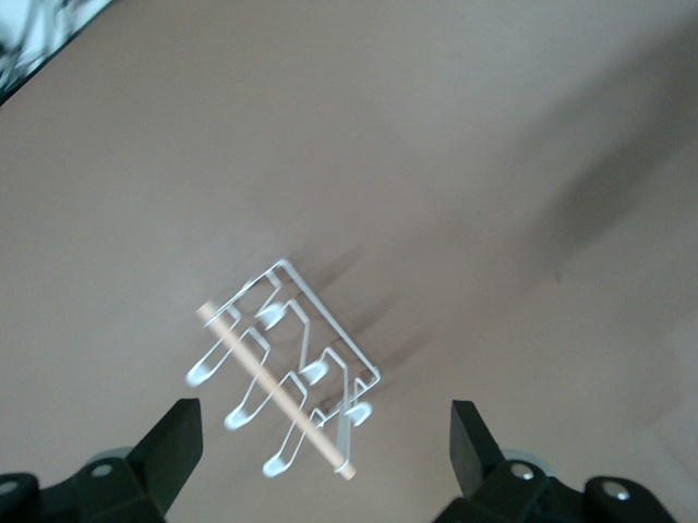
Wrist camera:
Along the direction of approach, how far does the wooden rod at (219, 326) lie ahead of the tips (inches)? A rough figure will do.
Roughly 11 in.
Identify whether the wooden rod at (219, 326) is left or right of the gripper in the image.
That's left.
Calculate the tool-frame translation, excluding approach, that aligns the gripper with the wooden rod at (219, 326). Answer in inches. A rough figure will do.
It's 5 in left and 1 in down.
